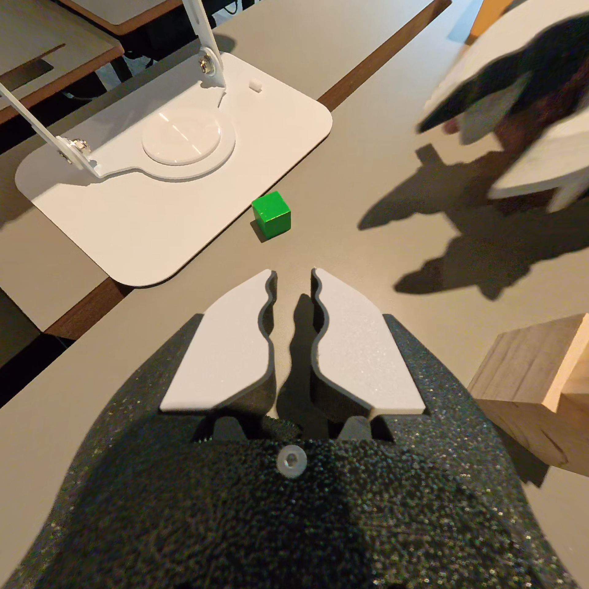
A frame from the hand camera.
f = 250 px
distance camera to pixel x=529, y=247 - 18.2 cm
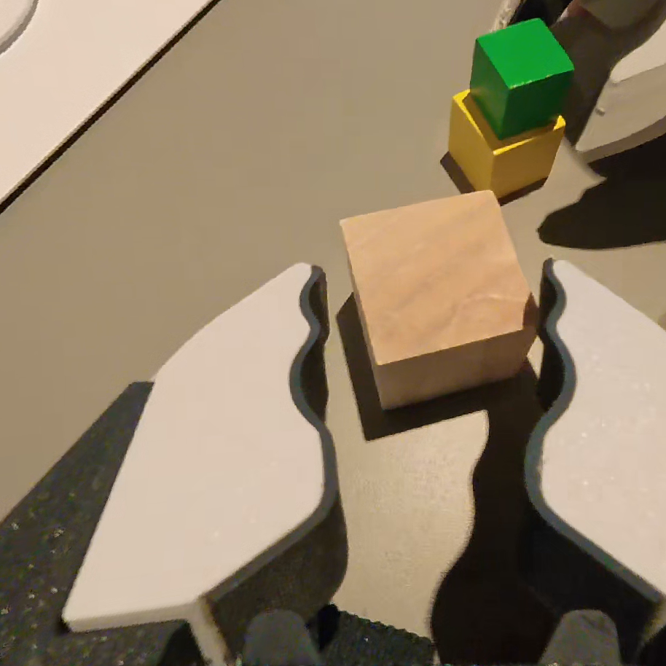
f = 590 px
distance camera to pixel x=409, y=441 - 15.8 cm
